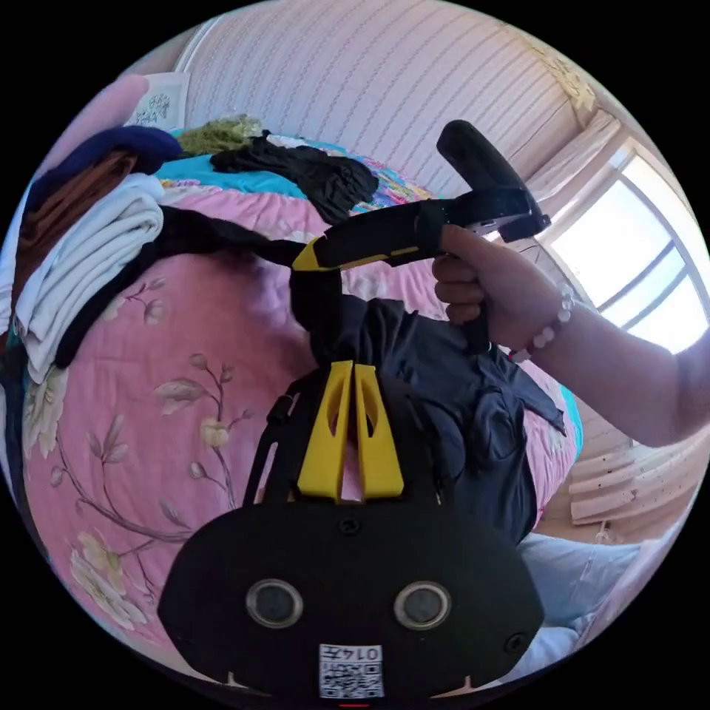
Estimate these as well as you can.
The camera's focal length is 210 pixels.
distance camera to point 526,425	0.452 metres
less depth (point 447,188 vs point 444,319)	Point 444,319
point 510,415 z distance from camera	0.401 metres
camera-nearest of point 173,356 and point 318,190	Point 173,356
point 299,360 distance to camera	0.265 metres
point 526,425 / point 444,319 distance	0.386 metres
